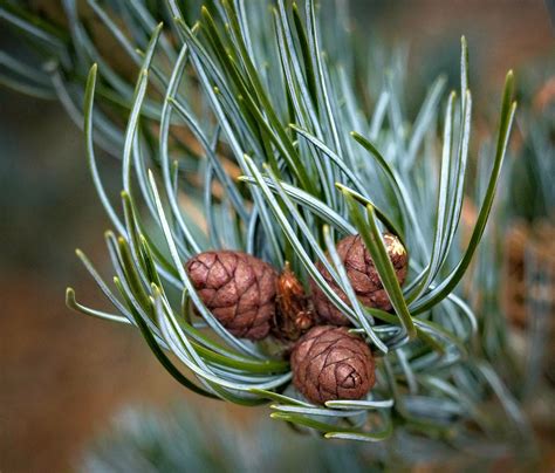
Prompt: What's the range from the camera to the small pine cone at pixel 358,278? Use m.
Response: ~0.211 metres.

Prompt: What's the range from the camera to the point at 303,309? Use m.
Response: ~0.229 metres.

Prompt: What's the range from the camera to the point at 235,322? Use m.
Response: ~0.222 metres.

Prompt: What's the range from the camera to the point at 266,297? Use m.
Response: ~0.223 metres.

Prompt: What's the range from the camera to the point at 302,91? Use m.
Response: ~0.214 metres.

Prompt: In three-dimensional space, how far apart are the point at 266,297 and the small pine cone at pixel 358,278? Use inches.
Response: ~0.9 inches.

